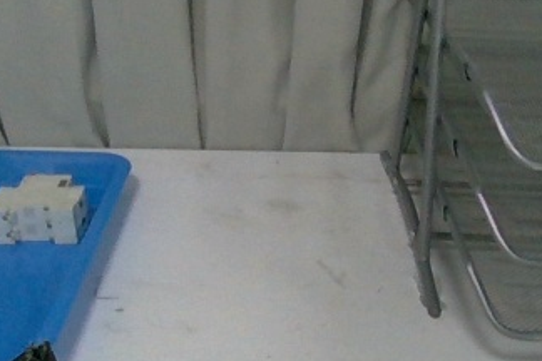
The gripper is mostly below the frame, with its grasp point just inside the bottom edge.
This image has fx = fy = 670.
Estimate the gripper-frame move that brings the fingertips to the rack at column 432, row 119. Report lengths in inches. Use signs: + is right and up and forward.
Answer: +4.7, -4.5, +14.8
